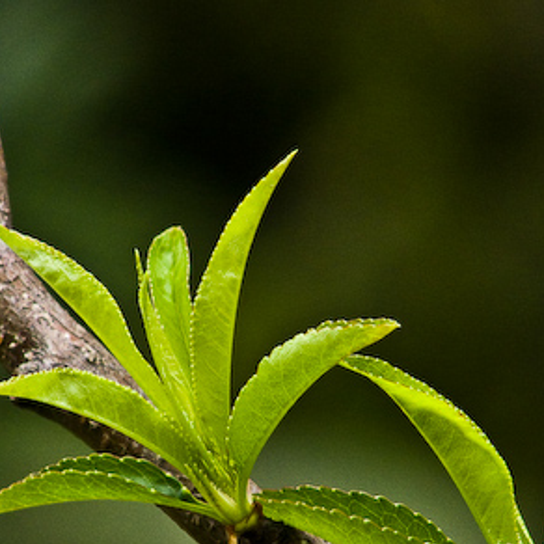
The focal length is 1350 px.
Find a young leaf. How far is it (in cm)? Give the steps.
Location: (226, 306)
Edges: (207, 429), (285, 157)
Size in pixels = sqrt((285 - 207)^2 + (429 - 157)^2) = 283 px
True size ≈ 3.8 cm
Depth = focal length * true size / size in pixels = 1350 * 3.8 / 283 = 18.1 cm
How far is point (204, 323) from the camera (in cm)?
18.2
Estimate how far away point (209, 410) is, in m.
0.185
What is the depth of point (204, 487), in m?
0.183
